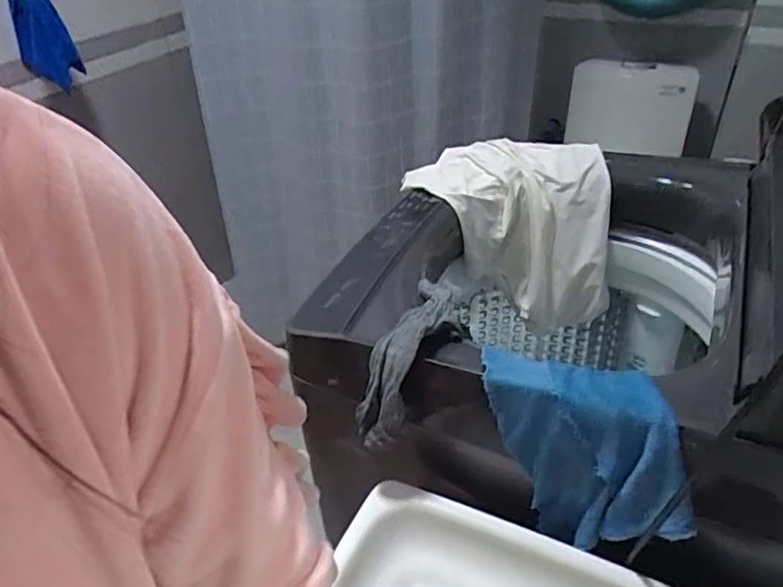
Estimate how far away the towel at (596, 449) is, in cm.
53.7
